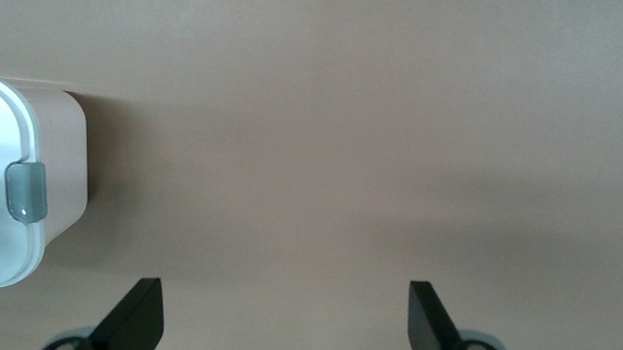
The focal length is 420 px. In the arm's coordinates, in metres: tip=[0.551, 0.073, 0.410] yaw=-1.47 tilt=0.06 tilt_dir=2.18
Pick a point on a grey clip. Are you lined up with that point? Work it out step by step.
Grey clip: pixel (25, 192)
Going straight down, the gripper lands at: (323, 139)
Offset right in the picture ≈ -0.306 m
Offset up in the picture ≈ -0.030 m
Picture right, in the arm's axes = (cos(yaw), sin(yaw)) = (cos(-1.47), sin(-1.47)) = (0.101, -0.995)
Picture up, in the arm's axes = (-sin(yaw), cos(yaw)) = (0.995, 0.101)
Move = offset right × picture right + offset up × picture up = -0.306 × (0.101, -0.995) + (-0.030) × (0.995, 0.101) = (-0.061, 0.301) m
Target = tip + move = (0.551, 0.073) + (-0.061, 0.301) = (0.490, 0.374) m
Length of the move = √((-0.061)² + 0.301²) = 0.307 m
Lined up (within 0.02 m)? 0.307 ≥ 0.02, so no
